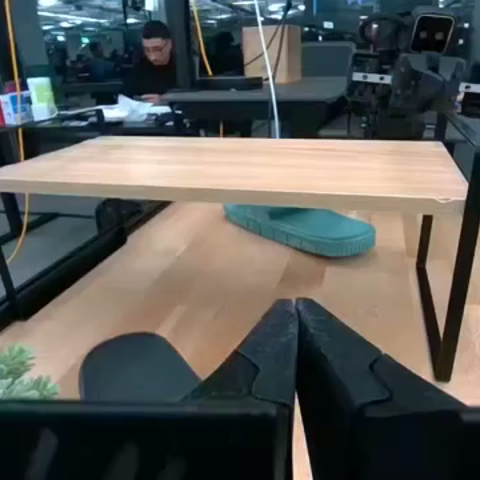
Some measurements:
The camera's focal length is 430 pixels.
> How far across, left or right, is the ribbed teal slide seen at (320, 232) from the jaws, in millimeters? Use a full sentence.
To be in line with the ribbed teal slide seen at (320, 232), the fingertips should slide 71 millimeters right.
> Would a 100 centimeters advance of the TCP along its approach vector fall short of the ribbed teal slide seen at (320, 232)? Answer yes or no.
No
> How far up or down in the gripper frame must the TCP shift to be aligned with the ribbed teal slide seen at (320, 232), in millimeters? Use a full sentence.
In the gripper frame, the vertical correction needed to align with the ribbed teal slide seen at (320, 232) is 117 millimeters down.
